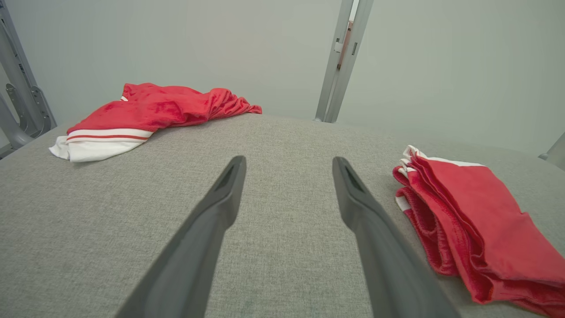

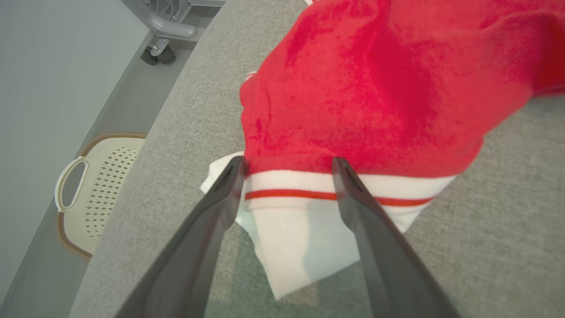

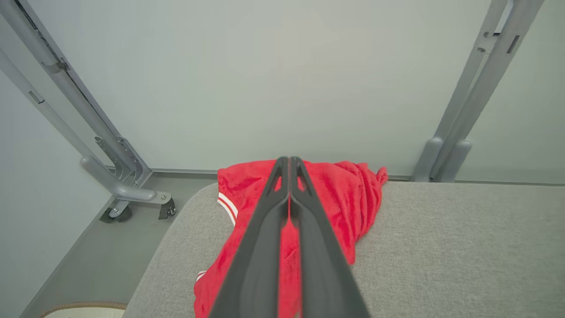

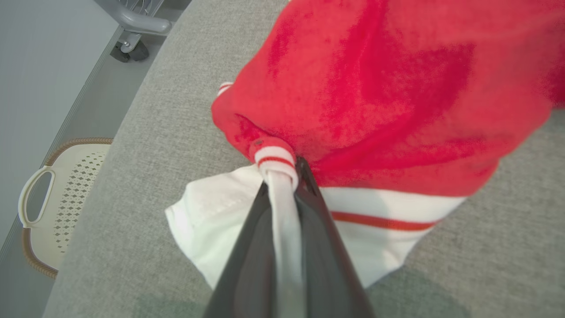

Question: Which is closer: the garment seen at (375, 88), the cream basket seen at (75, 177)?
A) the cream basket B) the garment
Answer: B

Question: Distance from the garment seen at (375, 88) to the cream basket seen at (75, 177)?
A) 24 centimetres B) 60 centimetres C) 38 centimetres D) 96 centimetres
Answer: B

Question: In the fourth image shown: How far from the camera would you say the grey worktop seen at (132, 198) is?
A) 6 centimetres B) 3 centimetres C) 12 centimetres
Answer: C

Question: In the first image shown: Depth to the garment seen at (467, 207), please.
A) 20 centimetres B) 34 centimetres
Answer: A

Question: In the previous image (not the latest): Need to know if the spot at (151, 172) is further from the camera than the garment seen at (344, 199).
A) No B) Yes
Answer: B

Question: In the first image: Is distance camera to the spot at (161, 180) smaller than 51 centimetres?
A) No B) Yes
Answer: B

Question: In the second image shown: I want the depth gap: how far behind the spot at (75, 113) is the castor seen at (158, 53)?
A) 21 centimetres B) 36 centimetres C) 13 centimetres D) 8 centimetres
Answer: C

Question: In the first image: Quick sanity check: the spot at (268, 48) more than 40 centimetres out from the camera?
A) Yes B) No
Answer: A

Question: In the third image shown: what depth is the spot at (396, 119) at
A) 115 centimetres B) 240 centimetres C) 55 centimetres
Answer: C

